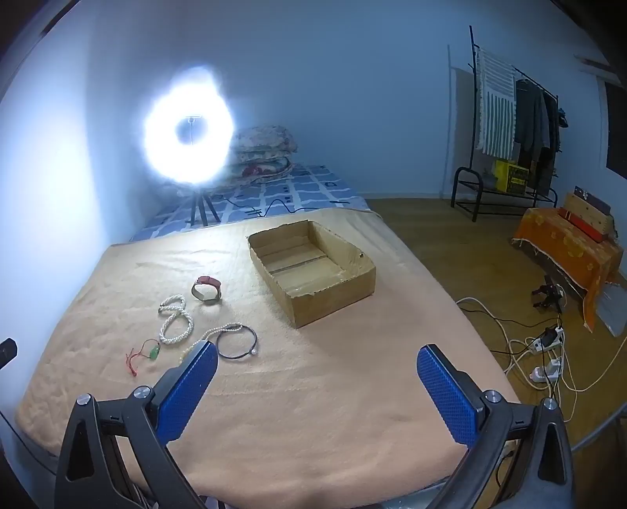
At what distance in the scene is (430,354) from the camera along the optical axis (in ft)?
0.30

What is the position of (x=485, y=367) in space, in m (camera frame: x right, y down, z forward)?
(0.275, 0.152, 0.295)

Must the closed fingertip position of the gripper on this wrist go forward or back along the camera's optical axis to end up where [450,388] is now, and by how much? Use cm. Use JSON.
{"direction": "back", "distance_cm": 5.7}

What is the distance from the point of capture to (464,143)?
173.5 cm

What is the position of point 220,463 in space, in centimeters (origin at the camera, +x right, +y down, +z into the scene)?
(-11.3, 22.9, 20.5)

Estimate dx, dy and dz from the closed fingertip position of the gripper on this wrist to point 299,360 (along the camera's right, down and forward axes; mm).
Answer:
(-24, 93, 210)

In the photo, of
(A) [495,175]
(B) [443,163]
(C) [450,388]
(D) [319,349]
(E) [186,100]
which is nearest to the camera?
(C) [450,388]

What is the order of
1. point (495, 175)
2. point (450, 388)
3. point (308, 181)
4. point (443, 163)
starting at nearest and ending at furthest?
1. point (450, 388)
2. point (308, 181)
3. point (495, 175)
4. point (443, 163)

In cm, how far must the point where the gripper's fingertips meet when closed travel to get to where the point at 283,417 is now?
20.4

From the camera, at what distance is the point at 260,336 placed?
0.38 meters

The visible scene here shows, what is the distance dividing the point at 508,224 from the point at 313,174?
166.6 cm

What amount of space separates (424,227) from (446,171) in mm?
924

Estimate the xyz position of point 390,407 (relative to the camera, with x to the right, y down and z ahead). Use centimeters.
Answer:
(9.8, 17.5, 26.8)

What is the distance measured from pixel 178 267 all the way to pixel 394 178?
1.88 m

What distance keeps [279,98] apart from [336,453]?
190.5 centimetres

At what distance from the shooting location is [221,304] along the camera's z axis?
442 millimetres

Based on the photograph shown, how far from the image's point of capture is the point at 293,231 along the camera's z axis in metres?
0.59

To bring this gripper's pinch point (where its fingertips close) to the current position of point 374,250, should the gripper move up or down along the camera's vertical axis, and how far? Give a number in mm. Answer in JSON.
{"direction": "up", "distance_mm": 91}

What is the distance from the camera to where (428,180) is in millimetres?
1938

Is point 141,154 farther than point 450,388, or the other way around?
point 141,154

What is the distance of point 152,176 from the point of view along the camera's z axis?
3.240 ft

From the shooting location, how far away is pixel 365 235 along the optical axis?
0.65 meters

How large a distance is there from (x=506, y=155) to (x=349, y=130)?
140.9 centimetres

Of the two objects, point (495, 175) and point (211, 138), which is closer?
point (211, 138)

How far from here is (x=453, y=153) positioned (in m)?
1.79

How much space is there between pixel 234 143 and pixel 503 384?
4.671ft
